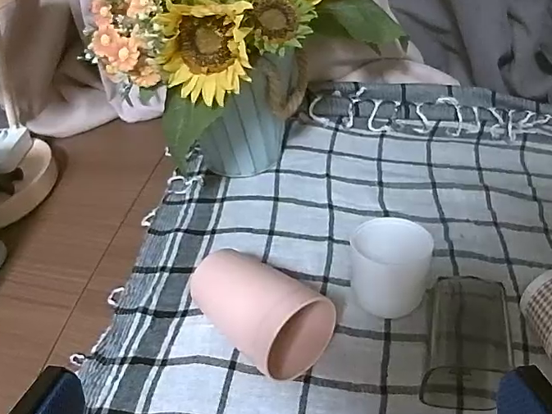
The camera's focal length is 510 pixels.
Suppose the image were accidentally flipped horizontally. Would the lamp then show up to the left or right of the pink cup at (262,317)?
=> right
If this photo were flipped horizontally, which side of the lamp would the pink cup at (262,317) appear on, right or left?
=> left
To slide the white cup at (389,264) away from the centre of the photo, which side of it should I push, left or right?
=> left
